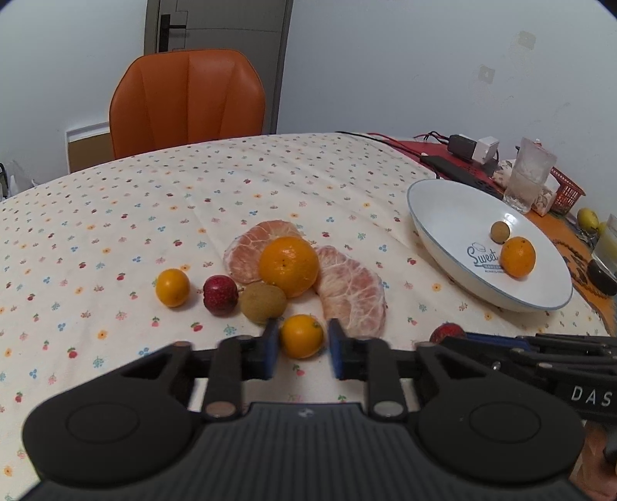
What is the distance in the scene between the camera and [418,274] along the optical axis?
0.730 feet

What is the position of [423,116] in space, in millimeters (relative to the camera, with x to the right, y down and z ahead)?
(432, -515, 889)

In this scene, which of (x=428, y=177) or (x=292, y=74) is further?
(x=292, y=74)

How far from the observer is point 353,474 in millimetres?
39

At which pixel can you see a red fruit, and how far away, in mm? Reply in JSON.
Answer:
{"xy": [220, 295], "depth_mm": 164}

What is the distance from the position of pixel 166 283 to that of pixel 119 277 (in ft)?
0.18

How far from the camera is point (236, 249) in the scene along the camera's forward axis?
0.19 meters

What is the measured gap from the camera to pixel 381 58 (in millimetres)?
944

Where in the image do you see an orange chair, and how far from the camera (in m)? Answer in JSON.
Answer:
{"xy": [186, 100], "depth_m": 0.737}

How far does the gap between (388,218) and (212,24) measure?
5.490 ft

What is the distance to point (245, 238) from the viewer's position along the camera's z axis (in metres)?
0.20

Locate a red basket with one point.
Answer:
(567,188)

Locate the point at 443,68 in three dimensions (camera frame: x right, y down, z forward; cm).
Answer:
(47.6, -65.1, 74.0)

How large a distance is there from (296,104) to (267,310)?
169.0 centimetres

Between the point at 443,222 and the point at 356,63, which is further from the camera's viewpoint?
the point at 356,63

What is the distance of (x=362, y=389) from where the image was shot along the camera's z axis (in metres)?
0.15

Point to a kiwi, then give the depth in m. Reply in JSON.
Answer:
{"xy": [263, 303], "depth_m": 0.161}

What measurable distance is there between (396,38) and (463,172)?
31.68 inches

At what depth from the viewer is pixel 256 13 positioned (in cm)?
123.3

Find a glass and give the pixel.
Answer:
(528, 179)

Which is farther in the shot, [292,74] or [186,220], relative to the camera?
[292,74]

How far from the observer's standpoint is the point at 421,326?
0.607ft
